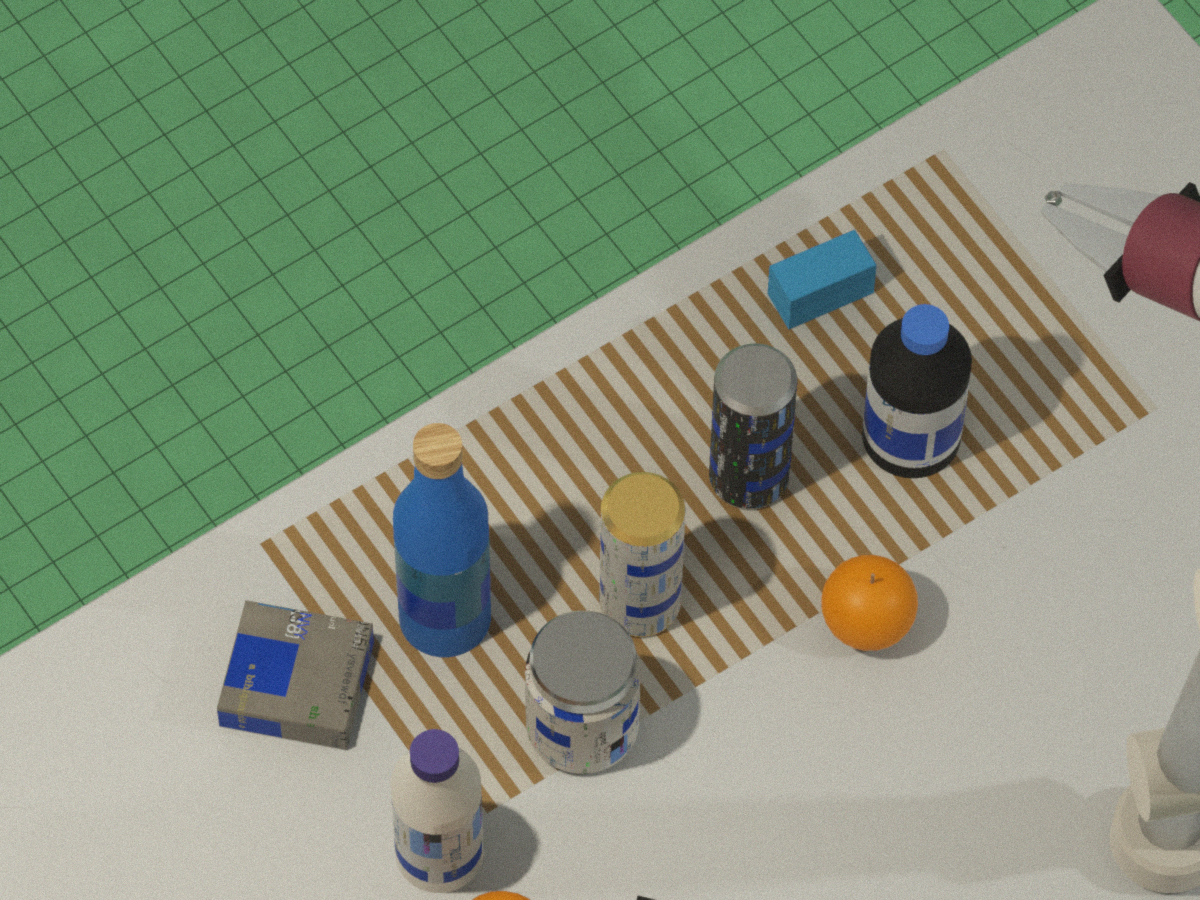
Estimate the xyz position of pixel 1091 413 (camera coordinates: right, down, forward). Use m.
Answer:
(0.327, -0.024, 3.321)

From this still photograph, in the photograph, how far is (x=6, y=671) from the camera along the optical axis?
322.4 cm

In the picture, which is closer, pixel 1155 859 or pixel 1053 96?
pixel 1155 859

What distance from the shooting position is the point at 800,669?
322.8 centimetres

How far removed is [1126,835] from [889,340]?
353 mm

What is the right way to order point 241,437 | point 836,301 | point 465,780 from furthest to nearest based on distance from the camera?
1. point 241,437
2. point 836,301
3. point 465,780

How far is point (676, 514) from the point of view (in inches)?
123.24

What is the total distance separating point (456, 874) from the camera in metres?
3.131

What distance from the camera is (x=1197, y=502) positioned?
3.290 metres

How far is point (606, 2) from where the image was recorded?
425.3 cm

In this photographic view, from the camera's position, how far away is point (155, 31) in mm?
4236

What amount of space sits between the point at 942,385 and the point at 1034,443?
0.428 ft

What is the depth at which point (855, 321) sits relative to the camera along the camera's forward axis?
3.354m

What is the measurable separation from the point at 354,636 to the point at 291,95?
1088mm

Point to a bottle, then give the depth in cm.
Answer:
(442, 550), 310.5 cm

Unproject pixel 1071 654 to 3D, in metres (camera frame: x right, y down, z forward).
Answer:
(0.305, 0.132, 3.235)

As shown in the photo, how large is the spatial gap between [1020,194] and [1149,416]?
0.624ft

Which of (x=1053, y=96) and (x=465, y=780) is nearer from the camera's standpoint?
(x=465, y=780)
